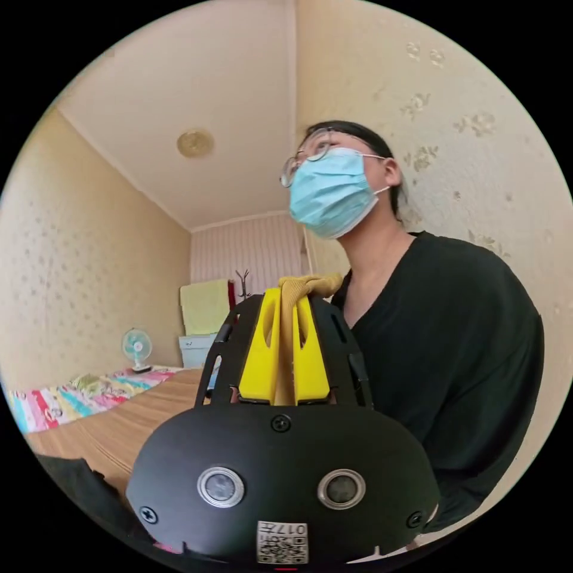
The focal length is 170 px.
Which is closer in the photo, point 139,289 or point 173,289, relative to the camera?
point 139,289

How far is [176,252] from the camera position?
271.8 cm

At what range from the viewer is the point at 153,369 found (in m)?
1.450

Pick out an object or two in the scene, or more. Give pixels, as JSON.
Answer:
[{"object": "small fan", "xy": [137, 348]}, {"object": "brown long sleeve", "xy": [301, 286]}]

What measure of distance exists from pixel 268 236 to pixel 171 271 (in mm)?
1968

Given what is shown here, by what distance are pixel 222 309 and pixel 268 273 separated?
1061 millimetres

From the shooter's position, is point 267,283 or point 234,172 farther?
point 267,283

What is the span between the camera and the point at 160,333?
2115 millimetres

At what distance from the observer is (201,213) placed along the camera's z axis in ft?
9.138

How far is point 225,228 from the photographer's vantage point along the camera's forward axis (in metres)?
3.283

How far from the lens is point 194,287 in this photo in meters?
2.755

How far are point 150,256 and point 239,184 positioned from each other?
1796mm

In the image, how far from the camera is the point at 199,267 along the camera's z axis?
3.148m

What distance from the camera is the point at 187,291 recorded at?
2.739 metres

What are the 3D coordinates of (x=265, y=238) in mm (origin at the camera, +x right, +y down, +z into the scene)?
(-492, -1103, 3252)

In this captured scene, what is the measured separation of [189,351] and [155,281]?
126.5cm

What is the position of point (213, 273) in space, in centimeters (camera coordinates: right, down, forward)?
(-151.9, -40.4, 312.9)
